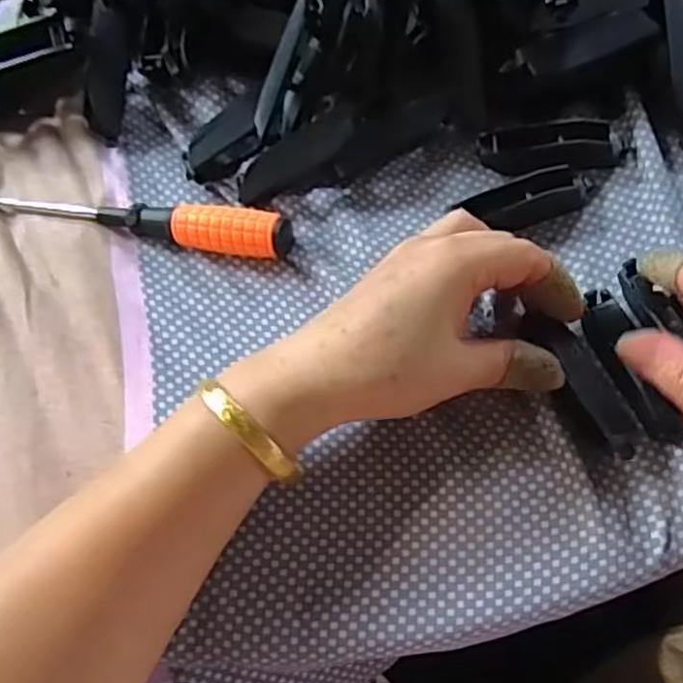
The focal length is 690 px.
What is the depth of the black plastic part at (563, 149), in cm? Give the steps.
Edges: (477, 154), (622, 142)
True size ≈ 7.3 cm
Size in the image = √((622 - 477)² + (154 - 142)²) = 145 px
Distance from the camera = focal length · true size / size in the image = 690 · 7.3 / 145 = 34.7 cm
